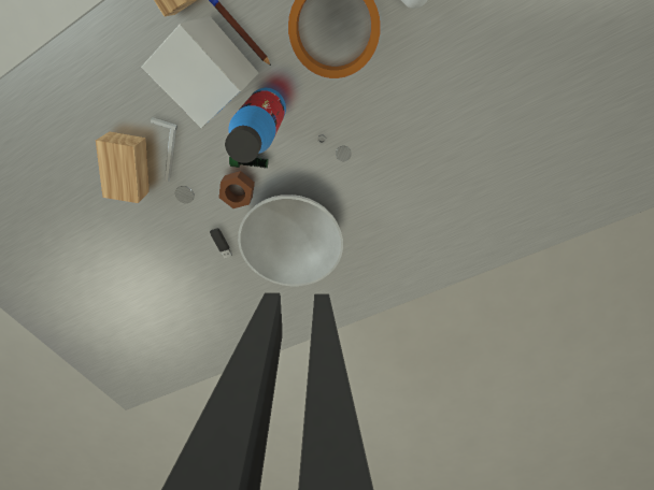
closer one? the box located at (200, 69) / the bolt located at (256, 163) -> the box
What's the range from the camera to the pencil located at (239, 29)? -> 43.9 centimeters
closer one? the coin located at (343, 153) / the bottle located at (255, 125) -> the bottle
